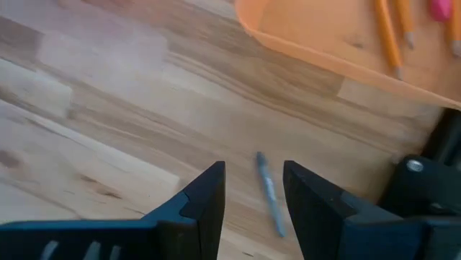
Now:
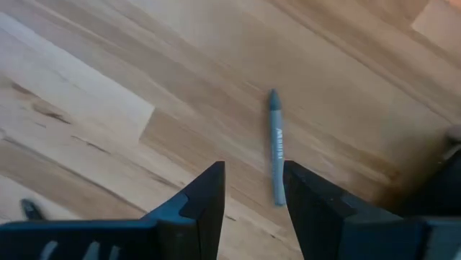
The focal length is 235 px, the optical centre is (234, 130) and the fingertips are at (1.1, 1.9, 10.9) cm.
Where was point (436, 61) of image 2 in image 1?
[363, 114]
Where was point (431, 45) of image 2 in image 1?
[355, 105]
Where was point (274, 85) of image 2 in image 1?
[259, 149]
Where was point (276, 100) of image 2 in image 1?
[262, 159]
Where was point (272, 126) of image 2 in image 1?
[263, 176]
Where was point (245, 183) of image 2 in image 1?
[251, 222]
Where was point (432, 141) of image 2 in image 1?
[383, 168]
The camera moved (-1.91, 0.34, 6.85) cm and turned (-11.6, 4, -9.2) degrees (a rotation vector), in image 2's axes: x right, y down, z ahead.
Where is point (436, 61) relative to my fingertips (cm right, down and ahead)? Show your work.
Same point in image 1: (363, 114)
Lens distortion: small
Without the rotation = (363, 114) rotated by (11.6, -4, 9.2) degrees = (350, 86)
Shift in x = 350 − 436 = -86 px
Pixels from centre = 350 − 234 = 116 px
Depth = (focal length × move right − pixels from centre × move ahead) ÷ shift = (235 × (-1.91) − 116 × 6.85) ÷ (-86) = (-448.85 − 794.6) ÷ (-86) = -1243.45 ÷ (-86) = 14.5 cm
Right of the camera = (x − centre x) × depth ÷ focal length = (436 − 234) × 14.5 ÷ 235 = 12.5 cm
Down from the camera = (y − centre y) × depth ÷ focal length = (61 − 130) × 14.5 ÷ 235 = -4.3 cm
Offset = (right, down, depth) − fingertips = (12.5, -4.3, 14.5) − (1.1, 1.9, 10.9) = (11.4, -6.2, 3.6) cm
Is that point where the fingertips would close? no
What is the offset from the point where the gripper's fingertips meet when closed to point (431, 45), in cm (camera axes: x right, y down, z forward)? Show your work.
Same point in image 1: (355, 105)
Lens distortion: small
Without the rotation = (355, 105) rotated by (11.6, -4, 9.2) degrees = (345, 76)
Shift in x = 345 − 431 = -86 px
Pixels from centre = 345 − 234 = 111 px
Depth = (focal length × move right − pixels from centre × move ahead) ÷ shift = (235 × (-1.91) − 111 × 6.85) ÷ (-86) = (-448.85 − 760.35) ÷ (-86) = -1209.2 ÷ (-86) = 14.1 cm
Right of the camera = (x − centre x) × depth ÷ focal length = (431 − 234) × 14.1 ÷ 235 = 11.8 cm
Down from the camera = (y − centre y) × depth ÷ focal length = (45 − 130) × 14.1 ÷ 235 = -5.1 cm
Offset = (right, down, depth) − fingertips = (11.8, -5.1, 14.1) − (1.1, 1.9, 10.9) = (10.7, -7.0, 3.2) cm
Is that point where the fingertips would close? no
